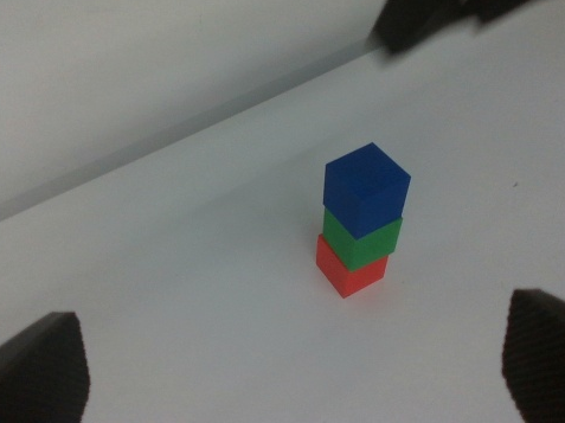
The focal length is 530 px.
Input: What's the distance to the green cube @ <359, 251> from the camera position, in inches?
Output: 18 inches.
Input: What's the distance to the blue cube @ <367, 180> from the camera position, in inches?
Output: 17 inches.
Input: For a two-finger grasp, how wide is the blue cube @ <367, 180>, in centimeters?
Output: 7 centimeters.
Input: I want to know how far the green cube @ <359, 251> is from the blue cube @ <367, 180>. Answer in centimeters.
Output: 7 centimeters.
